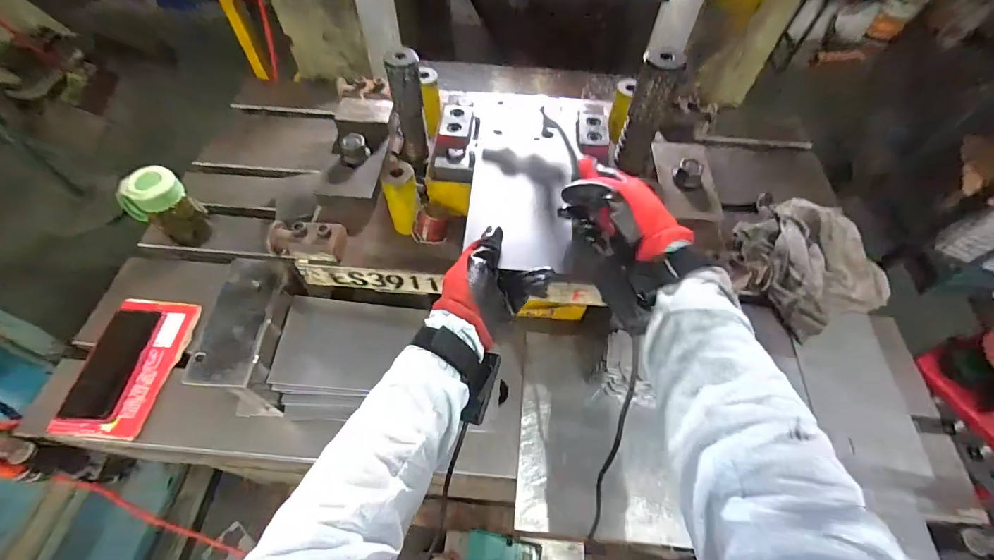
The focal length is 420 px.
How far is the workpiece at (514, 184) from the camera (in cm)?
53.7
